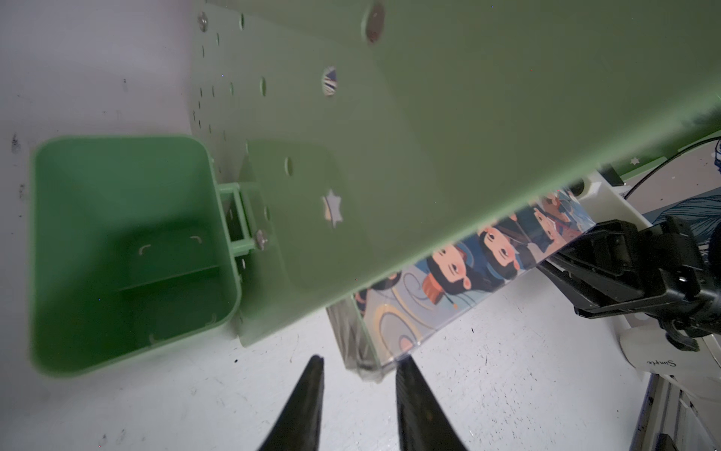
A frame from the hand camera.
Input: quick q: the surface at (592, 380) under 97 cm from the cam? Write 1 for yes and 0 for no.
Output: 1
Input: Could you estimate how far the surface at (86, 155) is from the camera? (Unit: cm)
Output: 11.3 cm
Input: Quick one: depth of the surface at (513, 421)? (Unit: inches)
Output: 11.4 in
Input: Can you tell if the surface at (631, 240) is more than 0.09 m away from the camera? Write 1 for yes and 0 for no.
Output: 1
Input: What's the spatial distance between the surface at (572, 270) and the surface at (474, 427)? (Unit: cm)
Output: 17.8 cm
